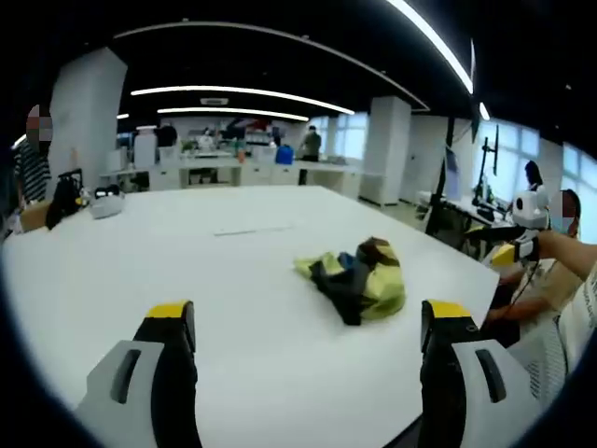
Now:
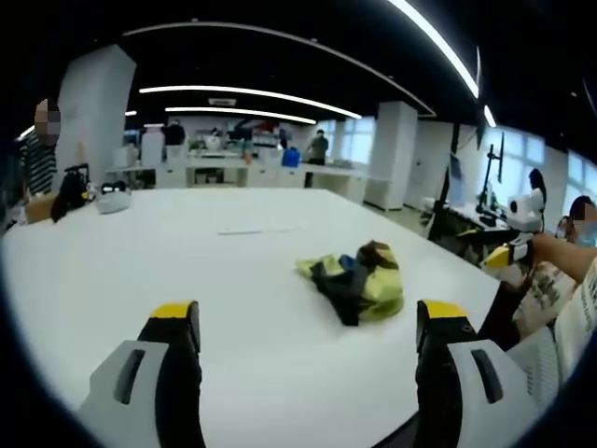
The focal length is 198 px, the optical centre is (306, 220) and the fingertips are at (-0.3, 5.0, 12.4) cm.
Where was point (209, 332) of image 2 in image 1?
[205, 332]
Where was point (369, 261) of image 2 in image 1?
[370, 259]
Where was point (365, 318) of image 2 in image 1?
[367, 317]
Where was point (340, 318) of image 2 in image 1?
[342, 318]
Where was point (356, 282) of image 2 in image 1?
[357, 281]
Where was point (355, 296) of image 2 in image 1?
[357, 295]
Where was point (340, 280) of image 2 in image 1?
[341, 279]
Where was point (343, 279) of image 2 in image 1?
[344, 278]
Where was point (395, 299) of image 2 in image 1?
[396, 296]
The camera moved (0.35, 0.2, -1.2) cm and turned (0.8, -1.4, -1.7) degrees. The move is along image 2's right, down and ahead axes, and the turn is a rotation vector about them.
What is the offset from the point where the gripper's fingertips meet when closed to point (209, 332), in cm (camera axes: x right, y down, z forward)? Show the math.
Match in image 1: (205, 332)
Lens distortion: too large to triangulate
Depth ≈ 22.9 cm
Right of the camera ≈ -14.1 cm
Down from the camera ≈ 16.3 cm
Offset = (right, down, depth) − fingertips = (-14.1, 16.3, 22.9) − (-0.3, 5.0, 12.4) = (-13.8, 11.3, 10.5) cm
Between the fingers? no
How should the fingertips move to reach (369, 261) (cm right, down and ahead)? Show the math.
Match in image 1: (370, 259)
Lens distortion: small
Corrected for the turn = (370, 259) rotated by (-0.8, 1.4, 1.7) degrees = (374, 264)
Parallax in x = 374 − 369 = 5 px, too small to triangulate
Depth ≈ 35.4 cm
Right of the camera ≈ 11.9 cm
Down from the camera ≈ 7.7 cm
Offset = (right, down, depth) − fingertips = (11.9, 7.7, 35.4) − (-0.3, 5.0, 12.4) = (12.2, 2.7, 23.0) cm
Between the fingers? no
